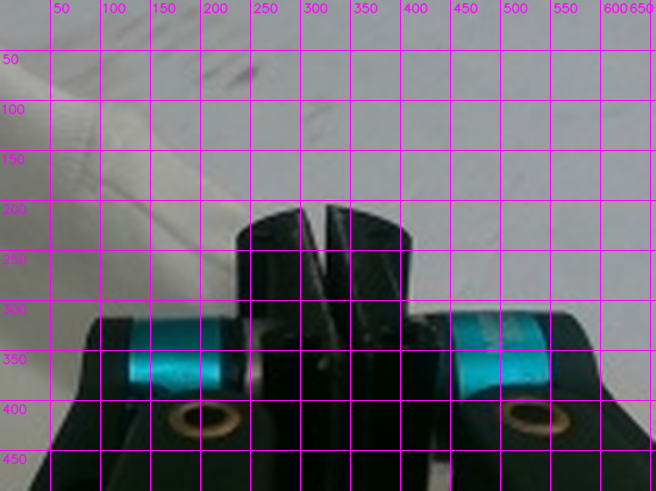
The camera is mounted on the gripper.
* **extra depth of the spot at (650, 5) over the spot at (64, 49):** 0.098 meters
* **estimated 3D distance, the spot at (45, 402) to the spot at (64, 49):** 0.165 meters
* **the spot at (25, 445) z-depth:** 0.186 meters
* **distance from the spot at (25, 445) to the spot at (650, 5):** 0.347 meters
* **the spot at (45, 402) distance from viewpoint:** 0.196 meters
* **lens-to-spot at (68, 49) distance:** 0.314 meters
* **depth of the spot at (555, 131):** 0.318 meters
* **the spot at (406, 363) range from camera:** 0.081 meters
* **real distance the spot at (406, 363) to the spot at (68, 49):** 0.269 meters
